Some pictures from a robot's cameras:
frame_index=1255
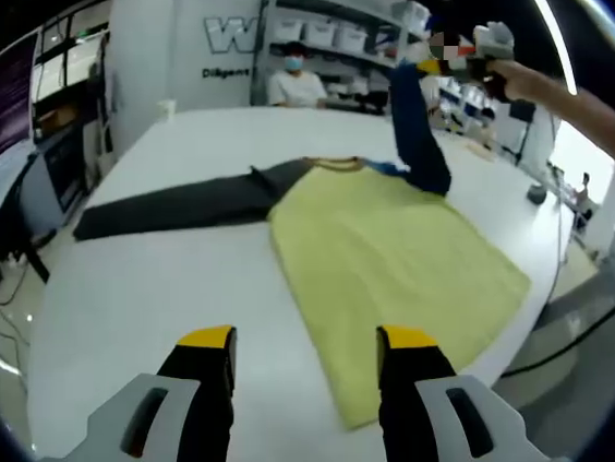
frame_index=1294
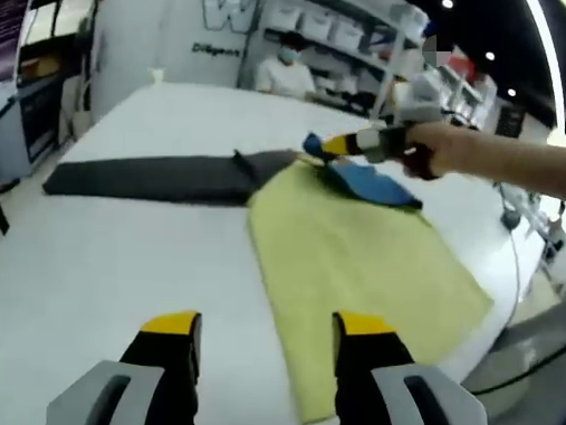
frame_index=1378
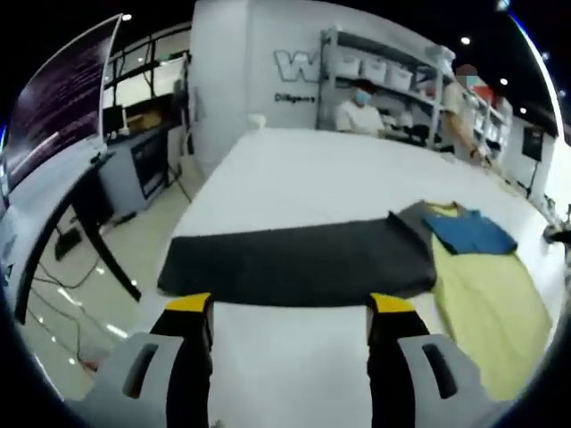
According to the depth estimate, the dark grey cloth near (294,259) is 10 inches from the camera.
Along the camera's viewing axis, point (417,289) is 8 inches out.
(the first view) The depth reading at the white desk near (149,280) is 8 inches.
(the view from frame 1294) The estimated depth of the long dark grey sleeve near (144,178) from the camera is 12 inches.
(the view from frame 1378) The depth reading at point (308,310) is 7 inches.
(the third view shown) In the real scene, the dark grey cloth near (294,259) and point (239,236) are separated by 4 inches, point to point.
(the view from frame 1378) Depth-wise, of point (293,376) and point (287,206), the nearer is point (293,376).
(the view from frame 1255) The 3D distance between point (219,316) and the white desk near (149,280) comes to 4 inches.
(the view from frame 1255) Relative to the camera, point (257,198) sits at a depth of 13 inches.
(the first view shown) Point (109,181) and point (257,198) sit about 16 inches from each other.
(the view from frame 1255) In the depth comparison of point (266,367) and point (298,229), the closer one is point (266,367).
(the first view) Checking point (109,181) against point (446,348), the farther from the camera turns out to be point (109,181).
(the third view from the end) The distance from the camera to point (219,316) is 8 inches.
